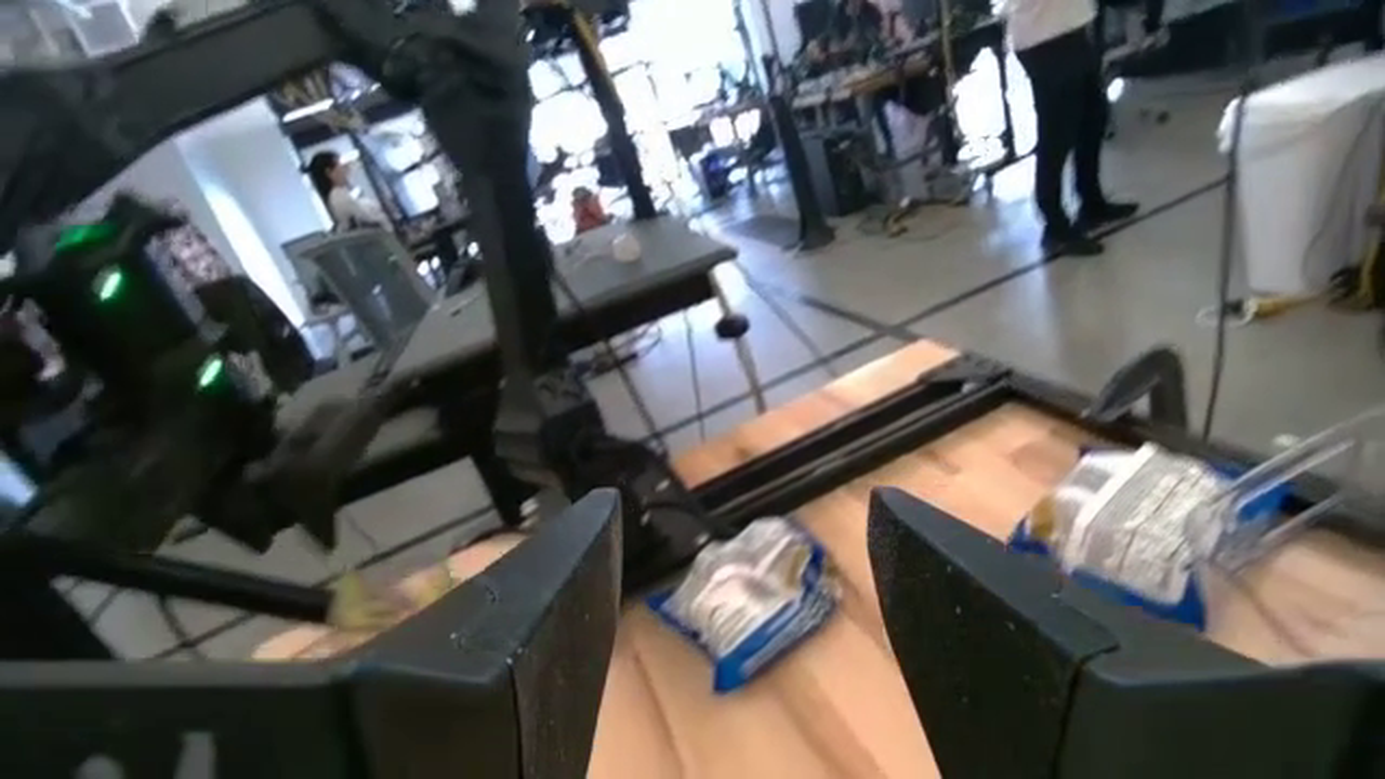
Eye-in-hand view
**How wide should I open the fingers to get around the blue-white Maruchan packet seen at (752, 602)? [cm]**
Probably around 10.8 centimeters.

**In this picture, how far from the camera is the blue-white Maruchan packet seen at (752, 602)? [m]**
I'd estimate 0.455 meters.

